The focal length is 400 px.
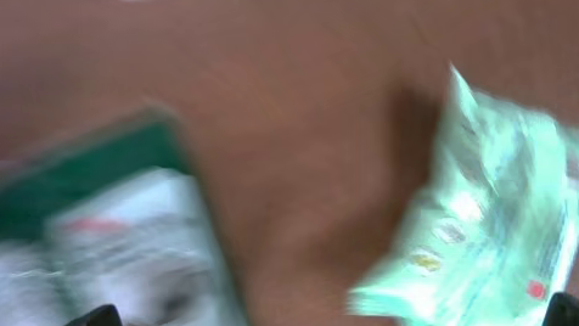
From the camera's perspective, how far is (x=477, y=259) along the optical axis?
0.506ft

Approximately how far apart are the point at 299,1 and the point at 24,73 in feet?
0.58

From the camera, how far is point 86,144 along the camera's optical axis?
0.24 m

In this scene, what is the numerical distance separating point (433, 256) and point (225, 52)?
16.7cm

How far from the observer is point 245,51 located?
0.24 metres

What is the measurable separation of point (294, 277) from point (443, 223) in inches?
3.11

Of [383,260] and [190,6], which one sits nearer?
[383,260]

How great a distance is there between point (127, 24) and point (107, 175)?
10.2 centimetres

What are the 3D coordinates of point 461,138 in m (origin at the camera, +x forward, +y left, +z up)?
(0.173, -0.078, 0.011)

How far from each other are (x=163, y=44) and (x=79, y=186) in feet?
0.32

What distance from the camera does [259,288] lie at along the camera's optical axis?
199mm

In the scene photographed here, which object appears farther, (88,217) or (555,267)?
(88,217)

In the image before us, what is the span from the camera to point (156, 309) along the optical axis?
184 mm

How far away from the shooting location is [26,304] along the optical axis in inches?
7.88

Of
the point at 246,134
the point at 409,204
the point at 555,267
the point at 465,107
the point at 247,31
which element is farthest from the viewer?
the point at 247,31

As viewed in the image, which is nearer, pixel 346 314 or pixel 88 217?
pixel 346 314

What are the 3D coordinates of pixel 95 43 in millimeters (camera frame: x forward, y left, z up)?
(260, 120, 74)

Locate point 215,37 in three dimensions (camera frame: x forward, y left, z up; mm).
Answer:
(249, 44, 76)

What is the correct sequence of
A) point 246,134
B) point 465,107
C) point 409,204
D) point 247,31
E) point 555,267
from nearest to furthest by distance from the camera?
point 555,267 < point 465,107 < point 409,204 < point 246,134 < point 247,31

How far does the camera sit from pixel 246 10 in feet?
0.83

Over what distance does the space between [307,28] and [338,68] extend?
3.4 cm

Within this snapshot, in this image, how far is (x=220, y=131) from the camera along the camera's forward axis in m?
0.23

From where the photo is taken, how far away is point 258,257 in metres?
0.20
